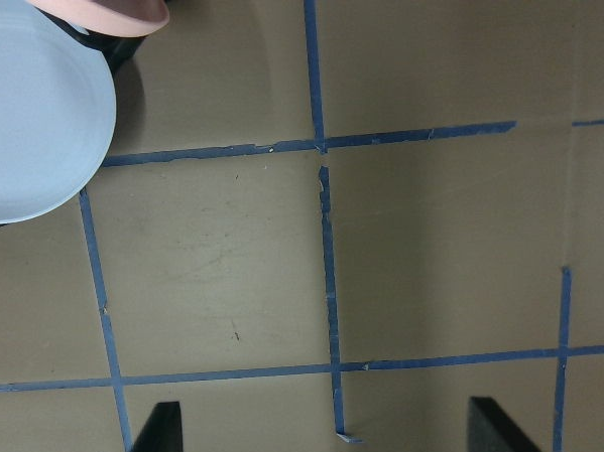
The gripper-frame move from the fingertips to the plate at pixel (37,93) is 24.1 centimetres left, 16.4 centimetres up and 28.6 centimetres forward.
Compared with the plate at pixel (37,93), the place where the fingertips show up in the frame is lower.
